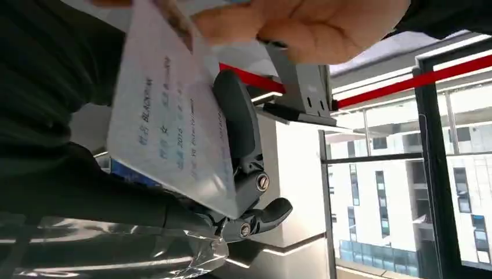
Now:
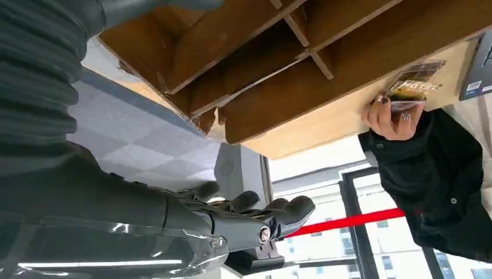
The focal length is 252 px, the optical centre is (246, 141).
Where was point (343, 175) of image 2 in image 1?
[420, 61]
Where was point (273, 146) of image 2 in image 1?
out of view
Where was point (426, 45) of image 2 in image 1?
out of view
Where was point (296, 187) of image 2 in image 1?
[360, 80]
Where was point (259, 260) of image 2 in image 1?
[307, 114]
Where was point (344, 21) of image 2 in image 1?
out of view
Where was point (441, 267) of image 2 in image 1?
out of view
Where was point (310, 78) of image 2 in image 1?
out of view
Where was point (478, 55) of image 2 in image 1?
out of view
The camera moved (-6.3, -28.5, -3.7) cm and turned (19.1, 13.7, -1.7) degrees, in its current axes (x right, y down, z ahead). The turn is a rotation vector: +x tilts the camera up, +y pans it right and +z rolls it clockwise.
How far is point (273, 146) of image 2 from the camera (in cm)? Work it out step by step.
Same point in image 1: out of view, so can't triangulate
Depth by eye ≈ 59.2 cm
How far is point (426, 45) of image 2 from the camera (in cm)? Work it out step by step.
Same point in image 1: out of view, so can't triangulate
Depth by eye ≈ 13.1 cm
